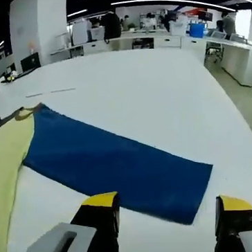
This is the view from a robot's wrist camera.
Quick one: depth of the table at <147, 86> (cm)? 38.7cm
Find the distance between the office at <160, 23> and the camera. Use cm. 454.9cm
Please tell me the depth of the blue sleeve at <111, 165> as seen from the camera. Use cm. 19.5cm
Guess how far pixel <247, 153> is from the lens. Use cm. 16.1cm
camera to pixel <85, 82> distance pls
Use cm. 50.0cm
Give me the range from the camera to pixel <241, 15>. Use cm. 266.8cm
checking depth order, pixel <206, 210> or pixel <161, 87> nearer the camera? Pixel <206, 210>
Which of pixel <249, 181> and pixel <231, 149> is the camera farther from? Pixel <231, 149>
